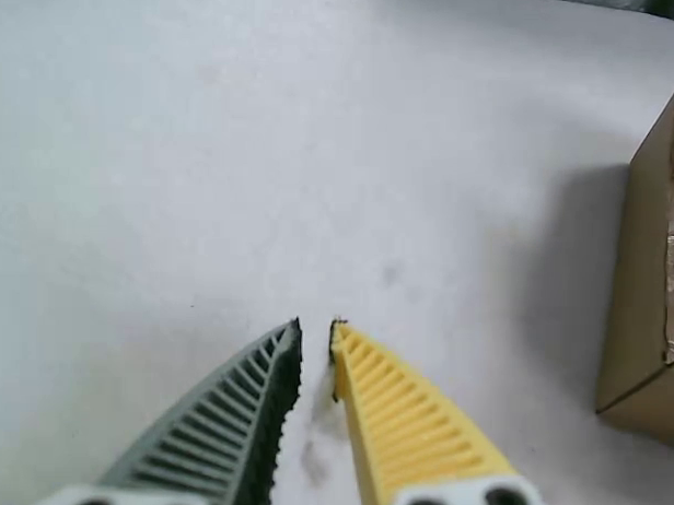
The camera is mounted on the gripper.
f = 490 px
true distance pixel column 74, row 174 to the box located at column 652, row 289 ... 11 inches
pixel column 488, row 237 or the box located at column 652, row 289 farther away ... pixel column 488, row 237
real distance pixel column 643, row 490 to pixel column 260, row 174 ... 9 inches
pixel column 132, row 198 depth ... 10 inches
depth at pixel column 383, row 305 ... 9 inches
